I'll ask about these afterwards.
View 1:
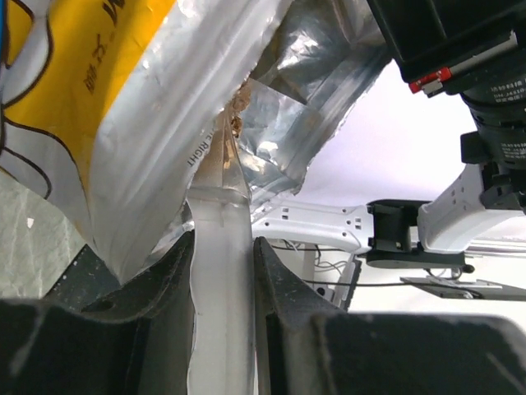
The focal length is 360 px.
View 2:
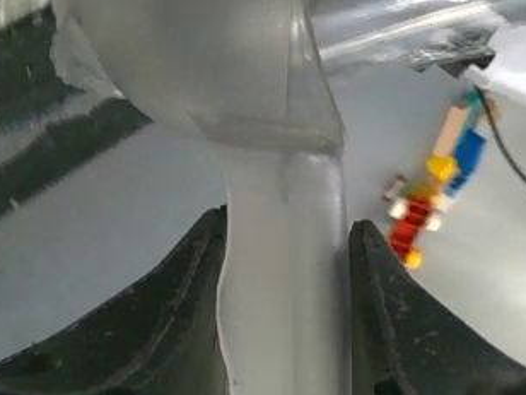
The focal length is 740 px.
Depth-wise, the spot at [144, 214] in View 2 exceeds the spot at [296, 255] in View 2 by 43.4 centimeters.
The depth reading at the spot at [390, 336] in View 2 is 8.6 centimeters.
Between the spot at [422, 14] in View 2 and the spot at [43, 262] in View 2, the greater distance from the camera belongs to the spot at [43, 262] in View 2.
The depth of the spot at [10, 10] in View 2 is 37.3 centimeters.
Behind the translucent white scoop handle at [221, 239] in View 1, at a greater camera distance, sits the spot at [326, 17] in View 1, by 6.9 centimeters.
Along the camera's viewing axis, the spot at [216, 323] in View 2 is 11.2 centimeters out.
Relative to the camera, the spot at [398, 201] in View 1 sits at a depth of 52.0 centimeters.
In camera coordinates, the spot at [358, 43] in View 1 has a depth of 19.4 centimeters.
